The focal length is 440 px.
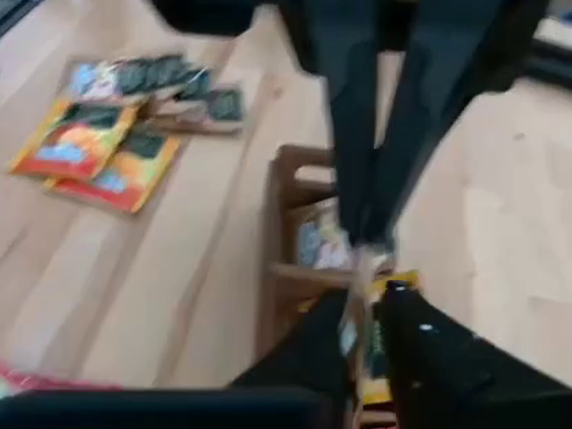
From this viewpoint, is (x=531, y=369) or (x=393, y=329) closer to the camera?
(x=531, y=369)

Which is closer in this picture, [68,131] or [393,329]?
[393,329]

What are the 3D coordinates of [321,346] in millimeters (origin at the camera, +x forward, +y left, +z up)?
(70, -6, -21)

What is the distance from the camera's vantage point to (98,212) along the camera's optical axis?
0.310m

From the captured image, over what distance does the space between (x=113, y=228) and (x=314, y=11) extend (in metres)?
0.235

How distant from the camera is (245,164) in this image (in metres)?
0.356

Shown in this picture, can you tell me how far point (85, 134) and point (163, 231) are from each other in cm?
9.6

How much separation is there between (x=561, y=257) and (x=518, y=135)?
5.82 inches

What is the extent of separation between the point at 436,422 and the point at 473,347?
0.043ft

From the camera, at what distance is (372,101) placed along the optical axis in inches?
4.25

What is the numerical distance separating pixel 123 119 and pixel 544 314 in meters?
0.349

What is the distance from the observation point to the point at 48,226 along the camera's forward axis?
0.298 meters

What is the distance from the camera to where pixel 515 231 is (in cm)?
36.0

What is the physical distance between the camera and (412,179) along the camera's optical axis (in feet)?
0.358

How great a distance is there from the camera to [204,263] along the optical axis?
0.299 meters

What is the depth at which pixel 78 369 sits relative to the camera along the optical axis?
249mm

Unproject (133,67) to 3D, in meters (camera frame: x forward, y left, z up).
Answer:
(0.373, 0.124, 0.120)

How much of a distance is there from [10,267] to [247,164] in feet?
0.565

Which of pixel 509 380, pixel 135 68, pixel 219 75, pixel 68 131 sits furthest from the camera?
pixel 219 75

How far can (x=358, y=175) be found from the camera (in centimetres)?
10.8

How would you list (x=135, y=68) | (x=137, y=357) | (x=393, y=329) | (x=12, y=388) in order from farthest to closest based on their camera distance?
(x=135, y=68) → (x=137, y=357) → (x=12, y=388) → (x=393, y=329)

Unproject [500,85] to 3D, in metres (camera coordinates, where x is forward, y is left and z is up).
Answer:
(0.128, -0.064, 0.039)
